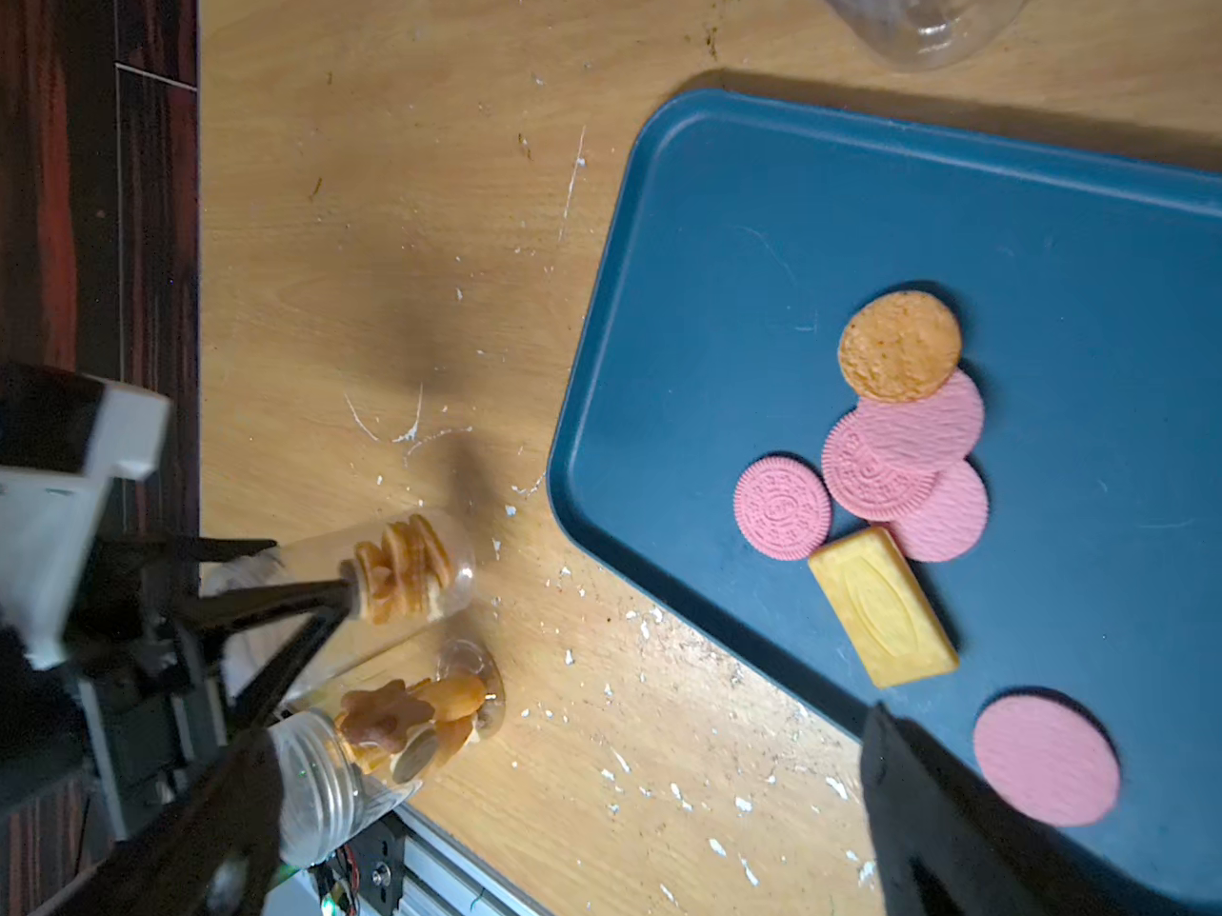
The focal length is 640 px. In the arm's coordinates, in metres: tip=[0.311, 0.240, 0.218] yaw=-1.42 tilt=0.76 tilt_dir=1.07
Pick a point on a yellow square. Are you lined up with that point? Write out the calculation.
Yellow square: at (869, 585)
Spot straight below the gripper: (871, 521)
Offset right in the image ≈ -0.001 m
Offset up in the image ≈ -0.024 m
Image right, in the arm's axes = (cos(yaw), sin(yaw)) = (cos(-1.42), sin(-1.42)) = (0.150, -0.989)
Image up, in the arm's axes = (-sin(yaw), cos(yaw)) = (0.989, 0.150)
Move = offset right × image right + offset up × image up = -0.001 × (0.150, -0.989) + (-0.024) × (0.989, 0.150) = (-0.024, -0.003) m
New position = tip + move = (0.311, 0.240) + (-0.024, -0.003) = (0.287, 0.237) m
Length of the move = √((-0.024)² + (-0.003)²) = 0.024 m
Lined up (within 0.02 m)? 0.024 ≥ 0.02, so no
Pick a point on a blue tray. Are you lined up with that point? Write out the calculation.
Blue tray: at (1217, 363)
Spot straight below the gripper: (871, 521)
Offset right in the image ≈ 0.097 m
Offset up in the image ≈ 0.058 m
Image right, in the arm's axes = (cos(yaw), sin(yaw)) = (cos(-1.42), sin(-1.42)) = (0.150, -0.989)
Image up, in the arm's axes = (-sin(yaw), cos(yaw)) = (0.989, 0.150)
Move = offset right × image right + offset up × image up = 0.097 × (0.150, -0.989) + 0.058 × (0.989, 0.150) = (0.072, -0.087) m
New position = tip + move = (0.311, 0.240) + (0.072, -0.087) = (0.383, 0.153) m
Length of the move = √(0.072² + (-0.087)²) = 0.113 m
Lined up (within 0.02 m)? 0.113 ≥ 0.02, so no
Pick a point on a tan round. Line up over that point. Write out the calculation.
Tan round: at (900, 343)
Spot straight below the gripper: (871, 521)
Offset right in the image ≈ 0.008 m
Offset up in the image ≈ 0.066 m
Image right, in the arm's axes = (cos(yaw), sin(yaw)) = (cos(-1.42), sin(-1.42)) = (0.150, -0.989)
Image up, in the arm's axes = (-sin(yaw), cos(yaw)) = (0.989, 0.150)
Move = offset right × image right + offset up × image up = 0.008 × (0.150, -0.989) + 0.066 × (0.989, 0.150) = (0.066, 0.002) m
New position = tip + move = (0.311, 0.240) + (0.066, 0.002) = (0.377, 0.242) m
Length of the move = √(0.066² + 0.002²) = 0.066 m
Lined up to begin with (within 0.02 m)? 0.066 ≥ 0.02, so no
